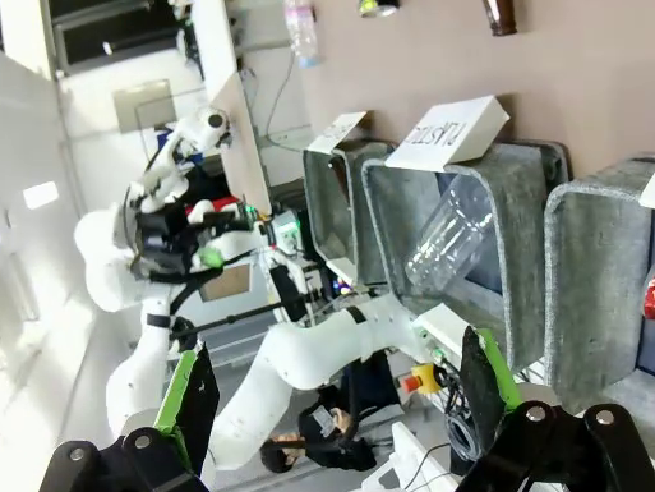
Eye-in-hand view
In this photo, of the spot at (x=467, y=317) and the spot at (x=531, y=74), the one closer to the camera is the spot at (x=531, y=74).
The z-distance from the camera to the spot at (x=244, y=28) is 107.0 in.
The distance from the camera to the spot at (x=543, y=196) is 15.5 in.
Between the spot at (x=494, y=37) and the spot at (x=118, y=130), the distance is 211.1 in.
